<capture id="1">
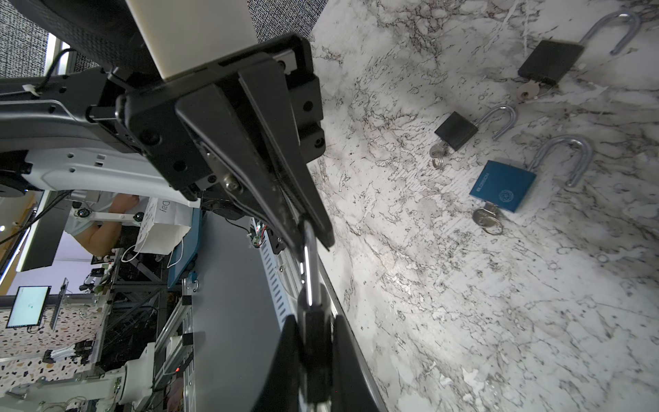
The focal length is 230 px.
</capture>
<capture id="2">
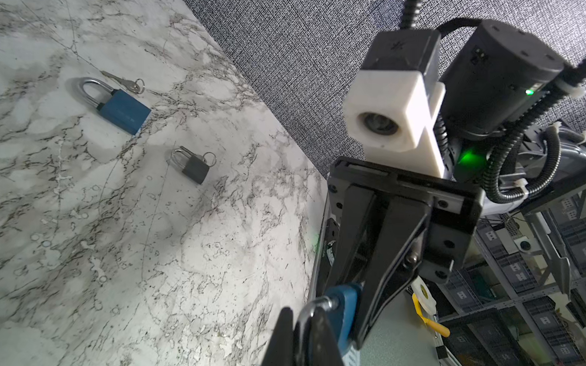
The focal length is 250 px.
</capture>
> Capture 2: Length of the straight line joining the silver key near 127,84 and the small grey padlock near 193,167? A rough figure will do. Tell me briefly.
They're about 13 centimeters apart.
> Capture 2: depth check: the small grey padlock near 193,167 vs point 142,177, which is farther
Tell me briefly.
The small grey padlock near 193,167 is further away.
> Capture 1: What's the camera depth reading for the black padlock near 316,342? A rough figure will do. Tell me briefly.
Roughly 8 centimeters.
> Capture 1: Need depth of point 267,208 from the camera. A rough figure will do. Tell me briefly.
9 centimeters from the camera.
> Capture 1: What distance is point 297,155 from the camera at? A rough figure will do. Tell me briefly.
About 9 centimeters from the camera.
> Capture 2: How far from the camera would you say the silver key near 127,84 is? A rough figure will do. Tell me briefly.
Close to 33 centimeters.
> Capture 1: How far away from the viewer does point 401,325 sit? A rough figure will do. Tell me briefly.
It's about 25 centimeters away.
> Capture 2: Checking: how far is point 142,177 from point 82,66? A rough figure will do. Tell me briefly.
I'd say 14 centimeters.
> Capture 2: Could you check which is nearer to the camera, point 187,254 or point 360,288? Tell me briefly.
It's point 360,288.
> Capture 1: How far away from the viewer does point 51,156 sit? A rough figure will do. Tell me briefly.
Close to 28 centimeters.
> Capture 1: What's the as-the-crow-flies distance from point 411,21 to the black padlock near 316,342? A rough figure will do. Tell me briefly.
The distance is about 41 centimeters.
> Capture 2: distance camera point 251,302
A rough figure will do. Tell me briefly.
31 centimeters or so.
